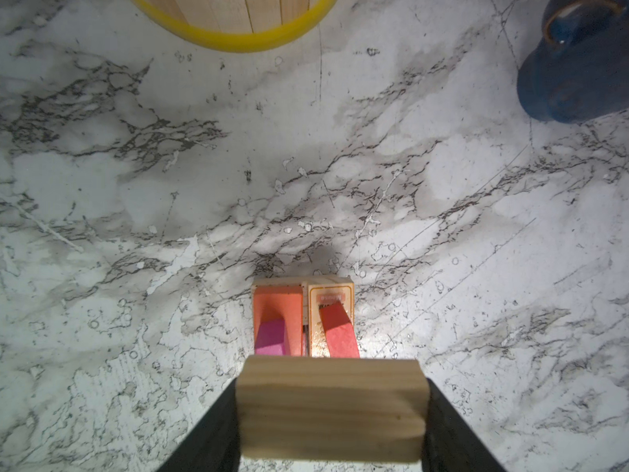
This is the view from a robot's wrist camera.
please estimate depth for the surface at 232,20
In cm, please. I'd say 14.7 cm.
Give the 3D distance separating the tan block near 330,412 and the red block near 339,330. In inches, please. My estimate is 2.2 in.
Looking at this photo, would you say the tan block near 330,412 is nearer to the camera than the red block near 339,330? Yes
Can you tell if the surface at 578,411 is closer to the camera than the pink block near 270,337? No
